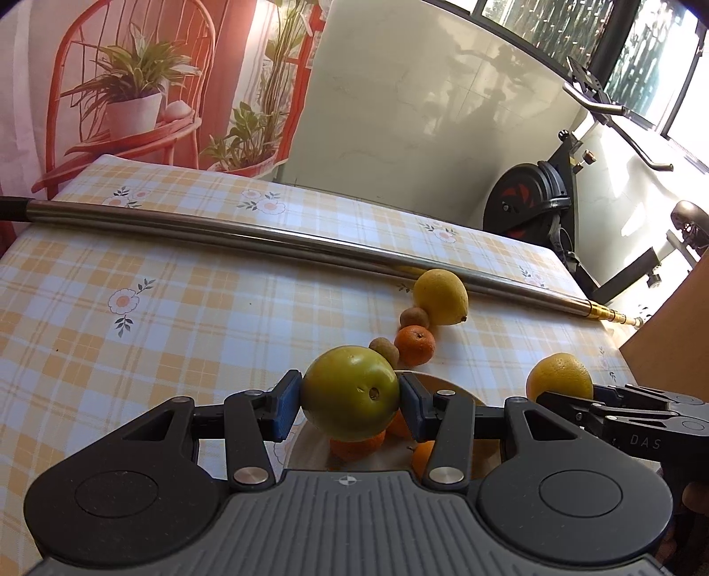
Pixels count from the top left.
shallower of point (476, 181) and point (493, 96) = point (493, 96)
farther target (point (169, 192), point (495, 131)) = point (495, 131)
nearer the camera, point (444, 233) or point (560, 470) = point (560, 470)
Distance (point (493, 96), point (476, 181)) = 17.8 in
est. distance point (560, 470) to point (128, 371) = 10.6 in
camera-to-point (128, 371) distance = 8.4 in
